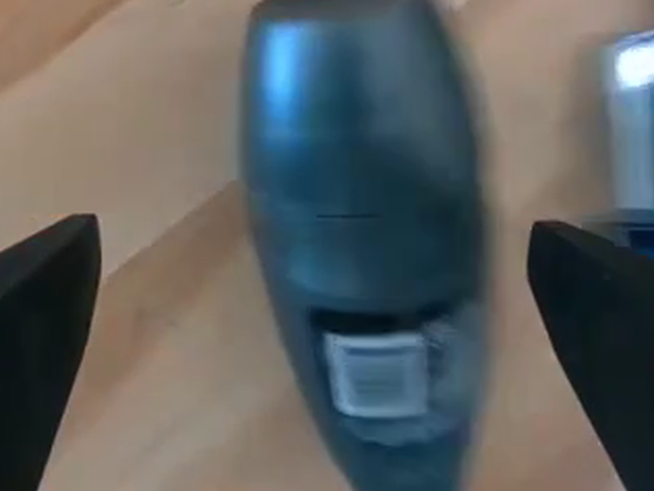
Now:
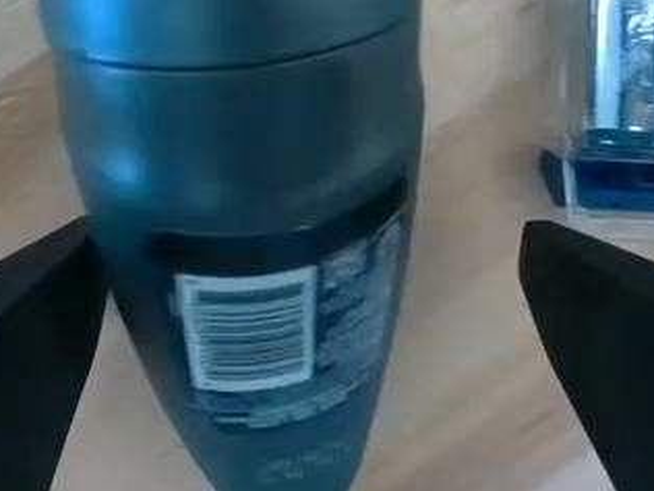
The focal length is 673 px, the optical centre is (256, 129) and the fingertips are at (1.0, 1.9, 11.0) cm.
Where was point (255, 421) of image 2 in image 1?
[387, 440]
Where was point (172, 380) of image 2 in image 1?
[323, 407]
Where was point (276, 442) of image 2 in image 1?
[402, 457]
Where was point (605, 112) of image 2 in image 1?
[638, 196]
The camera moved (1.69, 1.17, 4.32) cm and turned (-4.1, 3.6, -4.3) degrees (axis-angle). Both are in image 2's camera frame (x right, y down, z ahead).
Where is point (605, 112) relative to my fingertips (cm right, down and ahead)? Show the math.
Same point in image 1: (638, 196)
Lens distortion: small
With the camera's turn undone = (638, 196) rotated by (4.1, -3.6, 4.3) degrees = (578, 172)
Parallax in y = 172 - 112 = 60 px
Pixels from centre = 172 - 129 = 43 px
Depth = (focal length * move down - pixels from centre * move ahead) / parallax = (673 * 1.17 - 43 * 4.32) / 60 = (787.41 - 185.76) / 60 = 601.65 / 60 = 10.0 cm
Right of the camera = (x - centre x) * depth / focal length = (605 - 256) * 10.0 / 673 = 5.2 cm
Down from the camera = (y - centre y) * depth / focal length = (112 - 129) * 10.0 / 673 = -0.3 cm
Offset = (right, down, depth) - fingertips = (5.2, -0.3, 10.0) - (1.0, 1.9, 11.0) = (4.2, -2.2, -1.0) cm
Would closing now pinch that exact spot? no
